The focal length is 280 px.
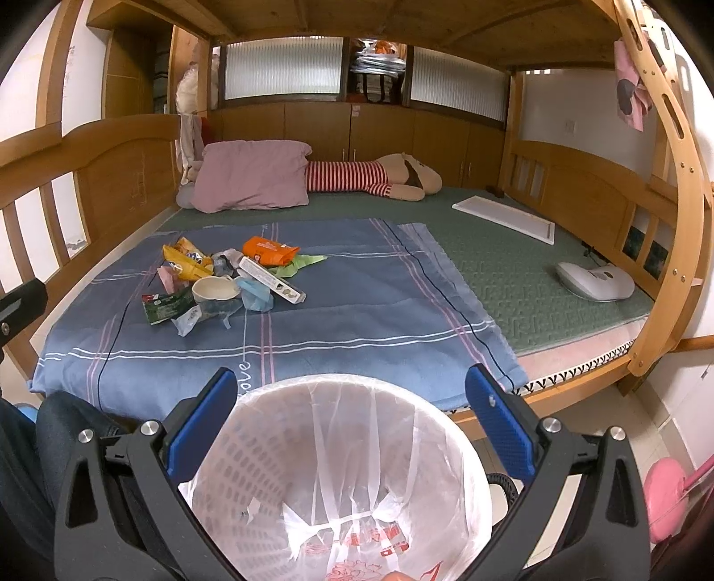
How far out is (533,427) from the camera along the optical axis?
0.203 ft

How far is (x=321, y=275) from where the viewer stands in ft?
1.996

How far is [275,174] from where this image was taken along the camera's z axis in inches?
41.52

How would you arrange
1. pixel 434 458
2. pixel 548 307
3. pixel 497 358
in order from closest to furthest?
pixel 434 458 < pixel 497 358 < pixel 548 307

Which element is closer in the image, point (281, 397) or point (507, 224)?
point (281, 397)

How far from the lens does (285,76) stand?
4.045 feet

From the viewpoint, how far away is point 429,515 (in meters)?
0.236

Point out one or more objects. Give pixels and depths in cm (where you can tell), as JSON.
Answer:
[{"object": "long white box", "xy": [272, 279], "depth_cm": 49.1}, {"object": "white board", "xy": [504, 219], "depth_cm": 110.8}, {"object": "ladder post", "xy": [674, 250]}, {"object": "clear bag", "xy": [339, 474]}]

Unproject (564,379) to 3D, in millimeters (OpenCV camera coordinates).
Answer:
(404, 172, 392)

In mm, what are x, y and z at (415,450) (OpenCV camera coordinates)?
(68, 177, 262)

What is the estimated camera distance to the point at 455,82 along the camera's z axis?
1292mm

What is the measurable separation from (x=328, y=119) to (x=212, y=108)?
2.361 ft

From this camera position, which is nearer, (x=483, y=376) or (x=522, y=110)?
(x=483, y=376)

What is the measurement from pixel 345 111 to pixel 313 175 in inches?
21.29

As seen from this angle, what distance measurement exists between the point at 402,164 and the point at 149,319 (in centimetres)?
123.7

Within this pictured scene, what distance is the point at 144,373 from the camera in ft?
1.091

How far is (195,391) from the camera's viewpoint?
0.330 m

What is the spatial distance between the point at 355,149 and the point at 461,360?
1.429m
